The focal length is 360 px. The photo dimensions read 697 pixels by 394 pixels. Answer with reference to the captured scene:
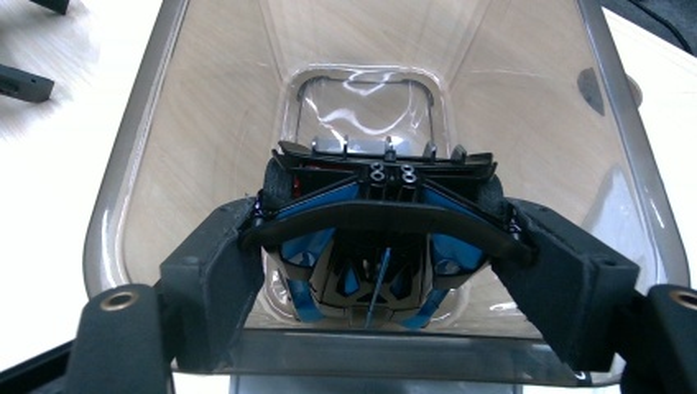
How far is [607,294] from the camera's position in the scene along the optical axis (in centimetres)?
6.3

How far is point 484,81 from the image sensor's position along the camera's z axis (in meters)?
0.285

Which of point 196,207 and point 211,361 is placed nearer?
point 211,361

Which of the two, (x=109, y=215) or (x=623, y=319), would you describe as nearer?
(x=623, y=319)

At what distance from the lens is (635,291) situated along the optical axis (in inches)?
2.49

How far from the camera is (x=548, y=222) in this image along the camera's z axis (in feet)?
0.260

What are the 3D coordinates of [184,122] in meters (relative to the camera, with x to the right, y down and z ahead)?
(-0.122, -0.056, 0.266)

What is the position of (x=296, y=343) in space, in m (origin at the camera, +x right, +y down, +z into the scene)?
(-0.011, 0.031, 0.075)

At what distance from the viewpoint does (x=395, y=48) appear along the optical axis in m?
0.274

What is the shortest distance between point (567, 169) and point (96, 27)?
1.305 feet

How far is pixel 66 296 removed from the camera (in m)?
0.214

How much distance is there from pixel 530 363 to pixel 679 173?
0.274 metres

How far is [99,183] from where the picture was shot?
0.246 metres

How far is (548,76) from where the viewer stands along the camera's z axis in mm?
290

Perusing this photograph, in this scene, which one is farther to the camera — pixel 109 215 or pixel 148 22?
pixel 148 22

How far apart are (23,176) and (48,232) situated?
0.051 metres

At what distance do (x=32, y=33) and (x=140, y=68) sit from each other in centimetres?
28.2

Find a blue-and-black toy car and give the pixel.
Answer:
(373, 238)
